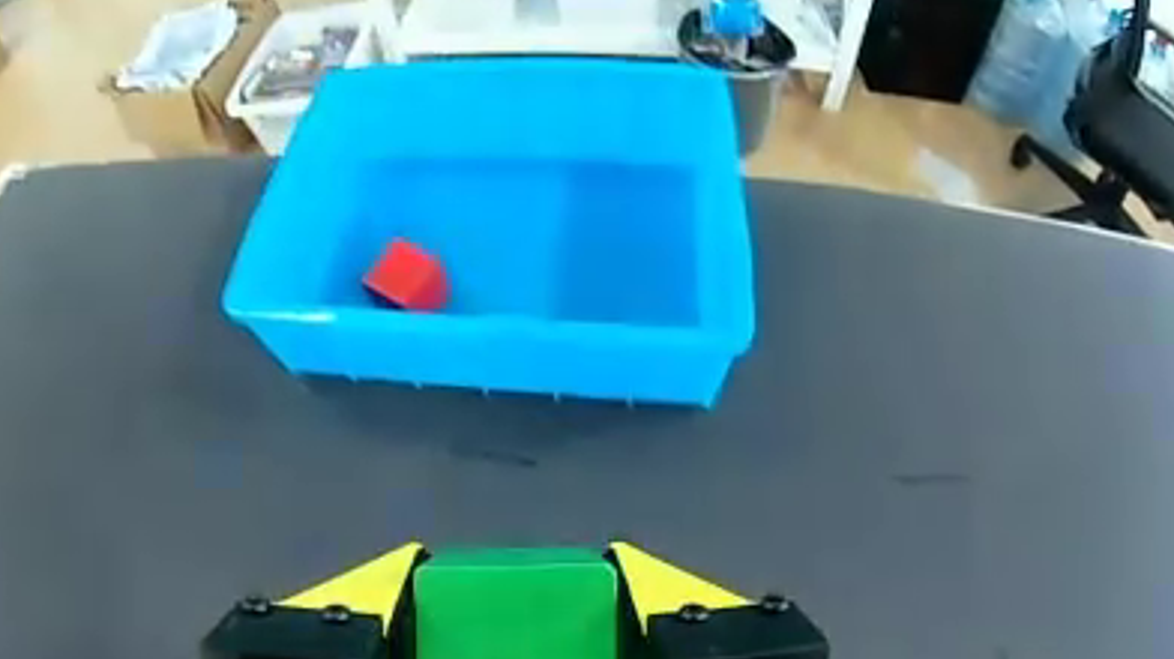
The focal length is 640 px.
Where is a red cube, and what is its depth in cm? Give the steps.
Pixel: (405, 274)
Endpoints: (379, 262), (446, 302)
Span in the image = sqrt((446 - 379)^2 + (302 - 262)^2) = 78 px
Actual span: about 3.9 cm
Distance = focal length * actual span / span in the image = 640 * 3.9 / 78 = 32.0 cm
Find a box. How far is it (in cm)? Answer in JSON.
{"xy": [492, 348], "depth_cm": 25.7}
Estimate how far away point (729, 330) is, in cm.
22.9
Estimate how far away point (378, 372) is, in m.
0.296
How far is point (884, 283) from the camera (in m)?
0.316
